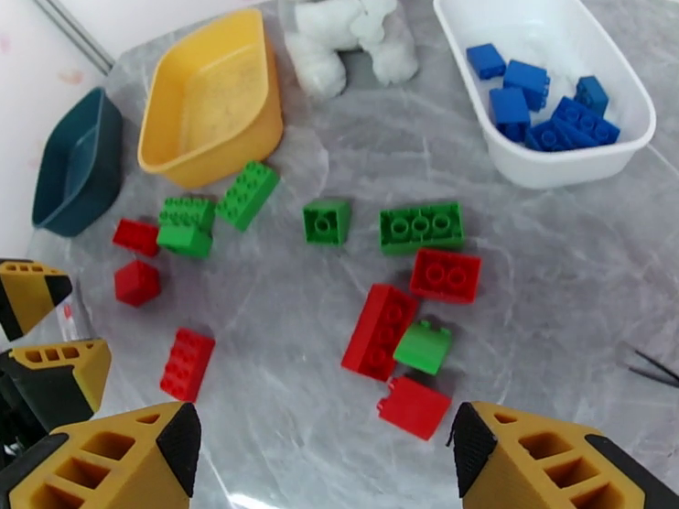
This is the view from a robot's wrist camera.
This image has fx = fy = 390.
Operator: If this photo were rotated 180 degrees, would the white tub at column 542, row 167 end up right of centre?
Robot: no
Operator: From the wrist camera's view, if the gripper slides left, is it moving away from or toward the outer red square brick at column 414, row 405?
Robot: away from
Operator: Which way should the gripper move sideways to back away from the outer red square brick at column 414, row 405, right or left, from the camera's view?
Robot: left
